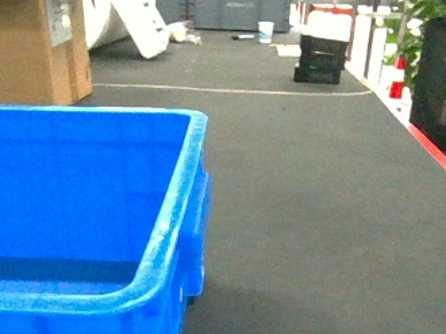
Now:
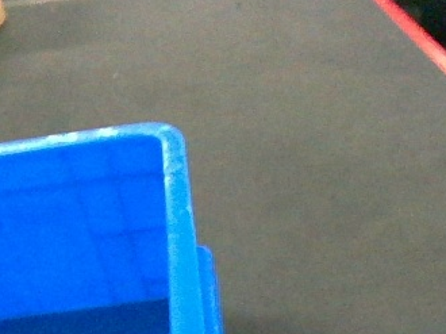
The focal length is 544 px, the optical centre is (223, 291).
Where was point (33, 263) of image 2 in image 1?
[75, 207]
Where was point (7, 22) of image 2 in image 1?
[92, 94]
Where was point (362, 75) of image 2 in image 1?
[375, 161]
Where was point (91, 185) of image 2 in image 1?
[132, 147]
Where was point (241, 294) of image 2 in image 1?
[235, 275]
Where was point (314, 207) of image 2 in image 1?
[310, 234]
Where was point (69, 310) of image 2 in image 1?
[93, 259]
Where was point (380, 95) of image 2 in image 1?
[386, 176]
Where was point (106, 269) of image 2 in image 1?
[129, 225]
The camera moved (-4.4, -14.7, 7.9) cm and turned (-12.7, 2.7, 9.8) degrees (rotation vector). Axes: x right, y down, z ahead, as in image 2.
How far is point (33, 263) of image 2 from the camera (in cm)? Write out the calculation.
Same point in image 1: (75, 207)
Lens distortion: small
Corrected for the turn = (75, 207) rotated by (12.7, -2.7, -9.8) degrees = (14, 107)
Shift in y = 107 - 263 = -156 px
Pixels from centre = 107 - 291 = -184 px
Depth = (focal length * move down - pixels from centre * move ahead) / shift = (544 * (-14.7) - (-184) * 7.9) / (-156) = (-7996.8 - (-1453.6)) / (-156) = -6543.2 / (-156) = 41.9 cm
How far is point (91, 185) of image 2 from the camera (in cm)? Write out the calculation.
Same point in image 1: (132, 147)
Lens distortion: small
Corrected for the turn = (132, 147) rotated by (12.7, -2.7, -9.8) degrees = (60, 28)
Shift in y = 28 - 185 = -157 px
Pixels from centre = 28 - 291 = -263 px
Depth = (focal length * move down - pixels from centre * move ahead) / shift = (544 * (-14.7) - (-263) * 7.9) / (-157) = (-7996.8 - (-2077.7)) / (-157) = -5919.1 / (-157) = 37.7 cm
